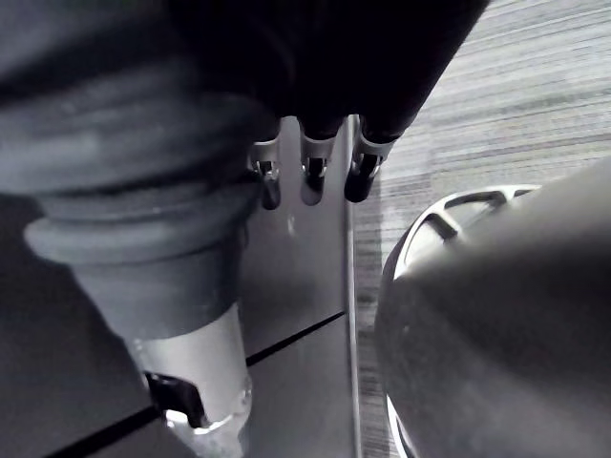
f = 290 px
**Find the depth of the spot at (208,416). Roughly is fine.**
The image puts the spot at (208,416) at a depth of 7 cm.

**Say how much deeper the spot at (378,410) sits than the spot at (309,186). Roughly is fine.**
The distance from the camera to the spot at (378,410) minus the distance to the spot at (309,186) comes out to 37 cm.

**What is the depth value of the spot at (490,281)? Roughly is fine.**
The image puts the spot at (490,281) at a depth of 11 cm.

